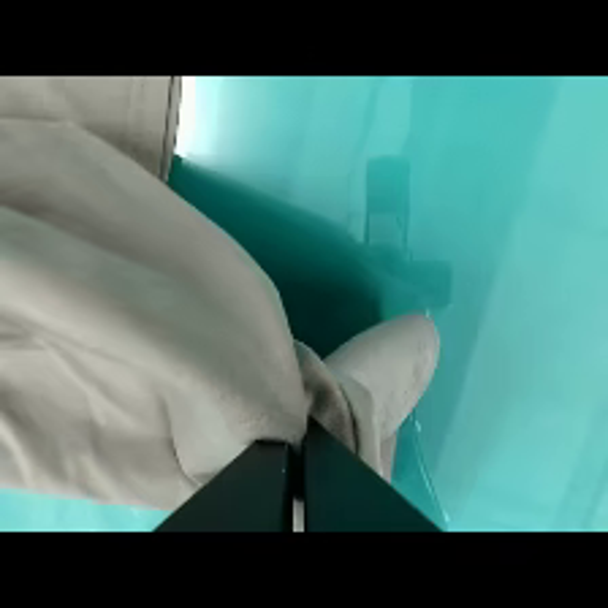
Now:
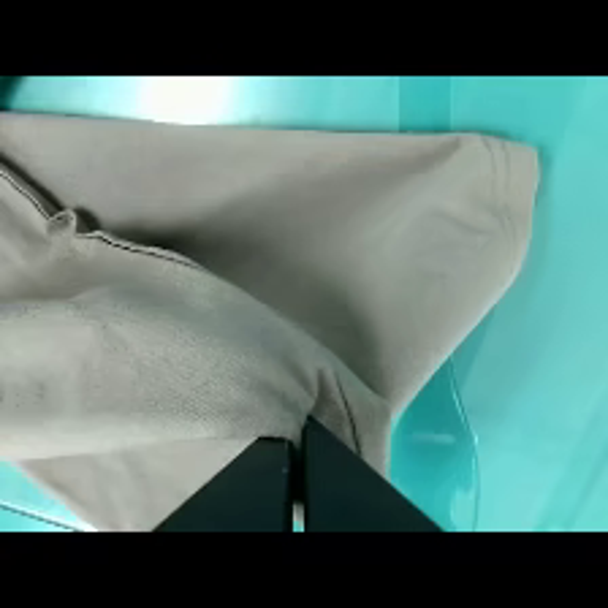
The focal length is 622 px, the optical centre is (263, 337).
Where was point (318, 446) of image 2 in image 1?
on the gripper
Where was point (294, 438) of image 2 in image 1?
on the gripper
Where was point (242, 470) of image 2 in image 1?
on the gripper
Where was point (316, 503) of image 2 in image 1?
on the gripper
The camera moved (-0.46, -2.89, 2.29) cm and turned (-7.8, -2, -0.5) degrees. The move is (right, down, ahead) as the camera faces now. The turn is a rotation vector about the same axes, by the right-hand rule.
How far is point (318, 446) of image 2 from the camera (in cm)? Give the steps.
Match in image 1: it moves with the camera, so can't triangulate
Estimated depth ~ 14.3 cm
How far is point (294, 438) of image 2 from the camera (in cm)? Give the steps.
Match in image 1: it moves with the camera, so can't triangulate
Estimated depth ~ 15.0 cm
